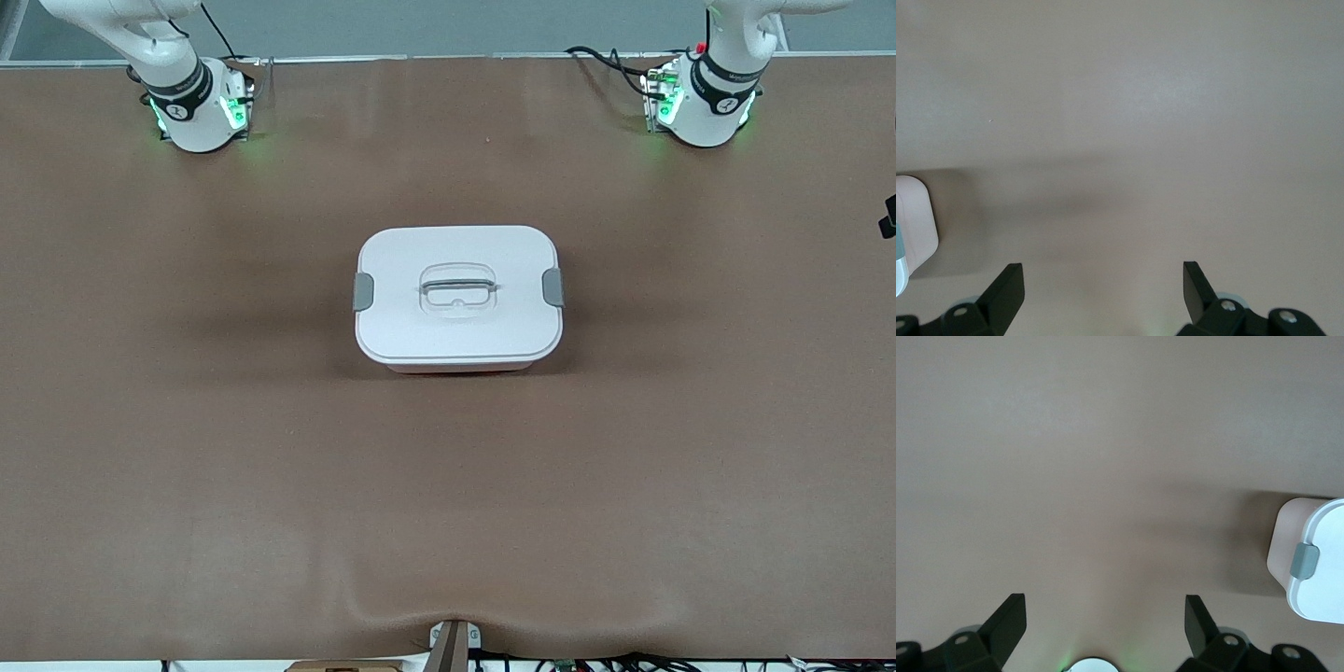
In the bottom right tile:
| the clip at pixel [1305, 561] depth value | 47 centimeters. |
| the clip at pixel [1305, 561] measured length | 7 centimeters. |
